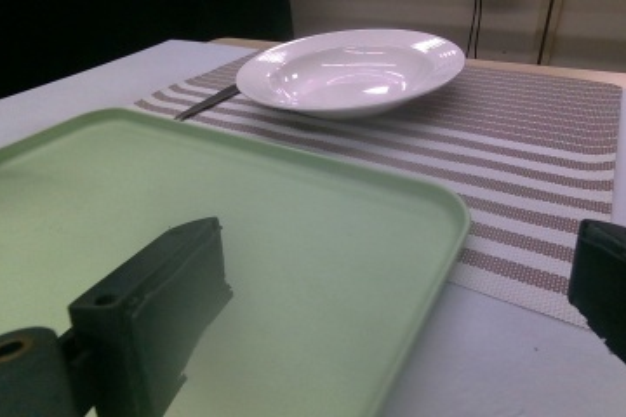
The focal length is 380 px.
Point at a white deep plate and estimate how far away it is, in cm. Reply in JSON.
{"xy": [350, 70], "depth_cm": 40.4}
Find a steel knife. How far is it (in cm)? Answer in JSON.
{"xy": [206, 101], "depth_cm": 38.6}
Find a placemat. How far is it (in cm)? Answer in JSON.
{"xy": [531, 131], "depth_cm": 28.9}
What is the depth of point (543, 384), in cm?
14.4
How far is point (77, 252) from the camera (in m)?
0.220
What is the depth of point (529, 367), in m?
0.149
